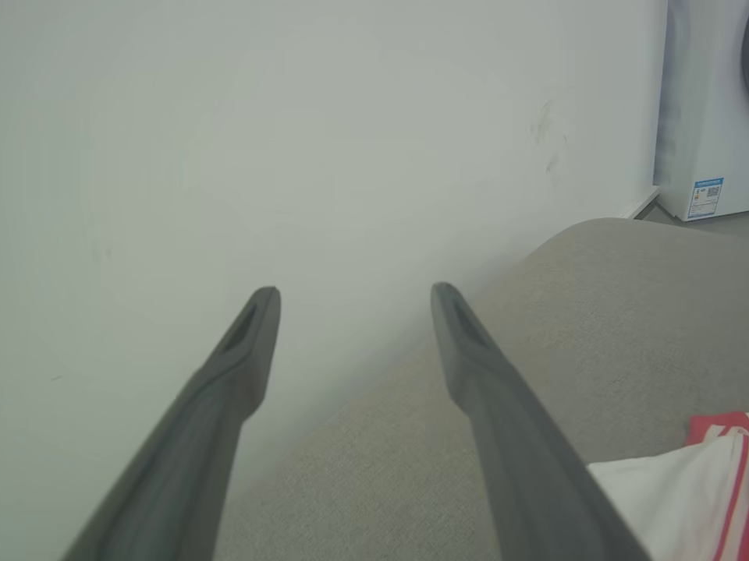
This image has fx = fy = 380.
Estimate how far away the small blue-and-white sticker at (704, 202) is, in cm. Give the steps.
Actual size ~ 10.5 cm
Edges: (701, 217), (709, 180)
Size in pixels = sqrt((709 - 701)**2 + (217 - 180)**2) = 38 px
Distance = focal length * actual size / size in pixels = 380 * 10.5 / 38 = 105.0 cm
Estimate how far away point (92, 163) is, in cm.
35.3
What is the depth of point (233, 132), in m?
0.416
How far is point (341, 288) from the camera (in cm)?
54.8
